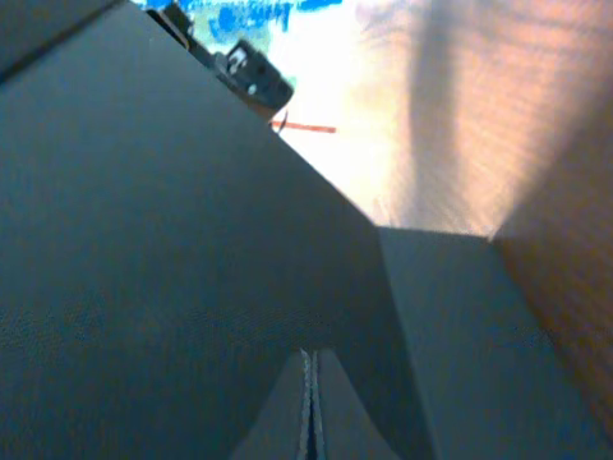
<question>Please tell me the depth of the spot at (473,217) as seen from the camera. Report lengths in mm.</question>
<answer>302</answer>
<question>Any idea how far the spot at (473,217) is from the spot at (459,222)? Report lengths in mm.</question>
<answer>22</answer>
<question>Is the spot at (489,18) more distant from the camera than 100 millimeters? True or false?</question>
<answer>true</answer>
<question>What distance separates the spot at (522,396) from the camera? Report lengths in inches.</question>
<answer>7.2</answer>
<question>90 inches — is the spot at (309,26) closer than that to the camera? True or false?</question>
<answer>true</answer>
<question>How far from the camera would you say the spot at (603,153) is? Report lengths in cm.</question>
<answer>19.1</answer>
